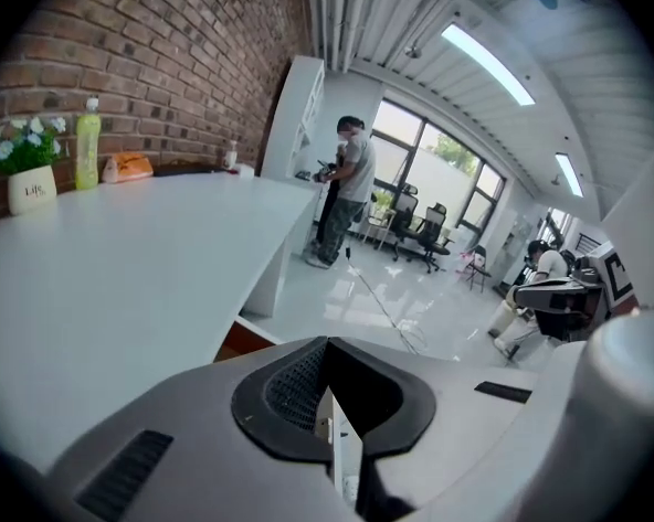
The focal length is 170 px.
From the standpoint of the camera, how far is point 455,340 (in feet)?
4.132

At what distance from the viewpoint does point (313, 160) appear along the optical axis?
2359mm

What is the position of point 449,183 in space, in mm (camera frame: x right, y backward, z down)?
(2527, -2818, -1583)

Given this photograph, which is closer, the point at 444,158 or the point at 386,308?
the point at 386,308

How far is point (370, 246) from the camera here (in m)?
2.792

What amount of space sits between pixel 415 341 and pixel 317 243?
158.7 cm

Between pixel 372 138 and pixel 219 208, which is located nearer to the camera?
pixel 219 208

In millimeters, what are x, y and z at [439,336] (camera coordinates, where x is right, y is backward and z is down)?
(999, -1266, 675)

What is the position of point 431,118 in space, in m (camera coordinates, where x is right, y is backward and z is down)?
(1.921, -2.177, -2.590)

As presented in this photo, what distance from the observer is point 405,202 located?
2.745 meters

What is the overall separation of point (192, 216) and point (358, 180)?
137.9cm

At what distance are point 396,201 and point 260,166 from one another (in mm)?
2408

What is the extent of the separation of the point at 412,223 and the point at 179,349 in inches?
132.85

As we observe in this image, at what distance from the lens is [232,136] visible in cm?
83.7

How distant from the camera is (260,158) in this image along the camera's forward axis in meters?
1.384

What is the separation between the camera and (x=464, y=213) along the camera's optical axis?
3052mm

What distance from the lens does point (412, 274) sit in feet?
7.482

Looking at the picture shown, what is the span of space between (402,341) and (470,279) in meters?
3.175

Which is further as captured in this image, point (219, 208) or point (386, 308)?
point (386, 308)

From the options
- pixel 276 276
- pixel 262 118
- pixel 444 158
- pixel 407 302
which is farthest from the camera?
pixel 444 158

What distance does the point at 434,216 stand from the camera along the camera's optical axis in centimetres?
267.1

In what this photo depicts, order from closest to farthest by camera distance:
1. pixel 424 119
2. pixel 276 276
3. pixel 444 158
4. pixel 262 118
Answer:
pixel 276 276 → pixel 262 118 → pixel 424 119 → pixel 444 158

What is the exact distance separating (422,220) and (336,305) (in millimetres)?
2323
